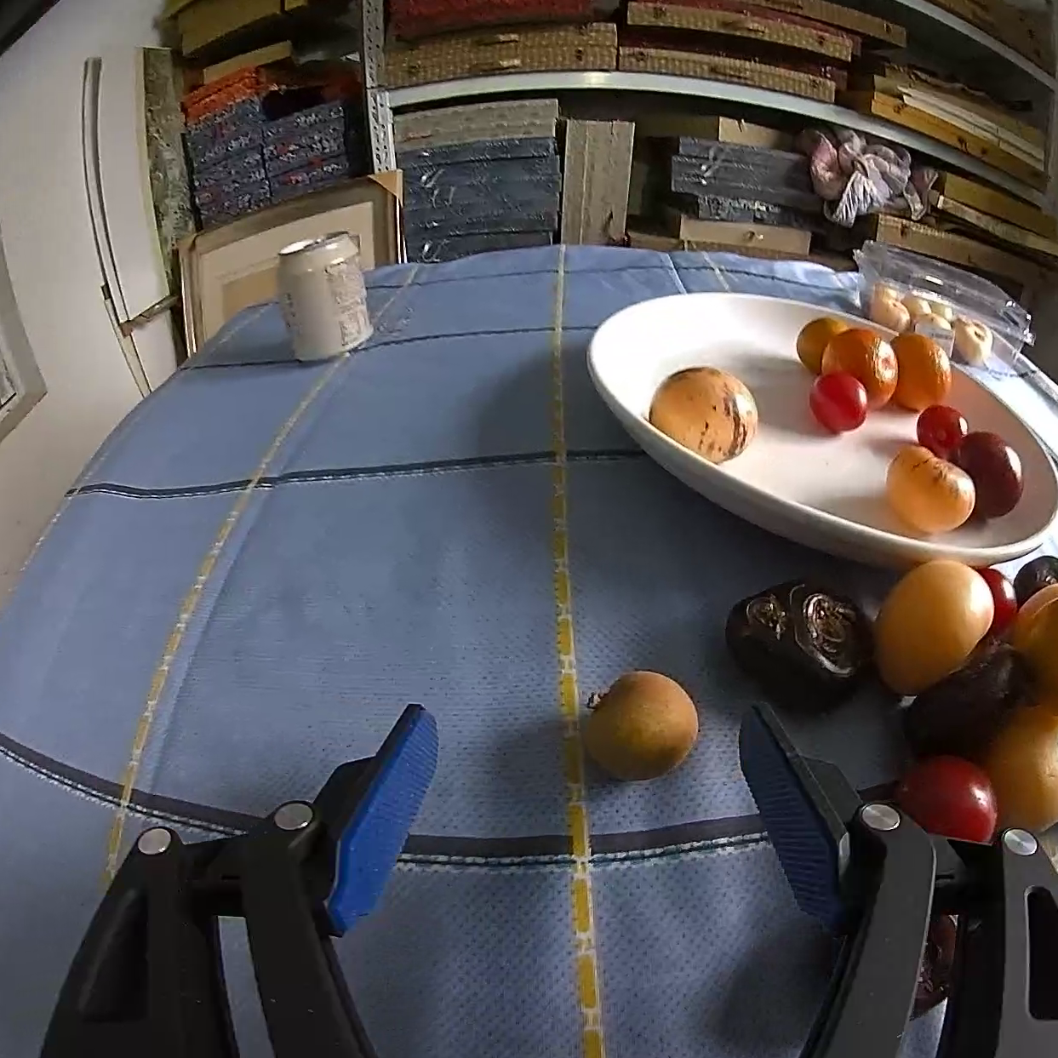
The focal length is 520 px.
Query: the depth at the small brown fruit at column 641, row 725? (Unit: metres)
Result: ~0.124m
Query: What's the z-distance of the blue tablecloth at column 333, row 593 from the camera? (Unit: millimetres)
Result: ~179mm
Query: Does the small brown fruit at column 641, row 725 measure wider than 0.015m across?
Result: yes
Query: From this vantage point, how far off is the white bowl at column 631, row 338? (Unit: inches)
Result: ~10.3in
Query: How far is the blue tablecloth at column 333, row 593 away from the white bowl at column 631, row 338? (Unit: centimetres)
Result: ~19.7cm
